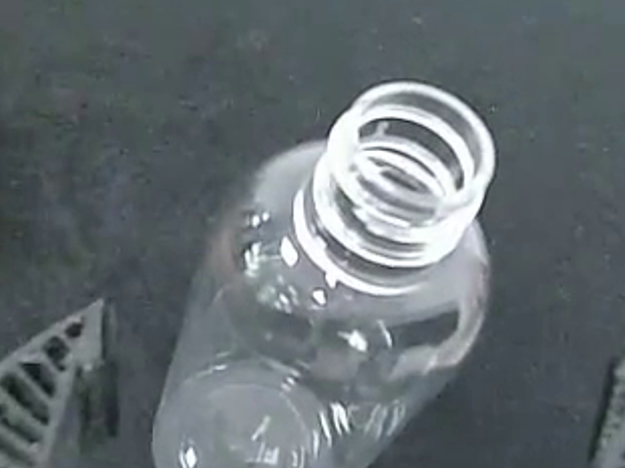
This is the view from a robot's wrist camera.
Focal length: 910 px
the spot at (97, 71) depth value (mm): 235
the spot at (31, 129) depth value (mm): 221
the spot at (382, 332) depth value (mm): 119
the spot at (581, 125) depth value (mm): 263
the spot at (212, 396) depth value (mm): 144
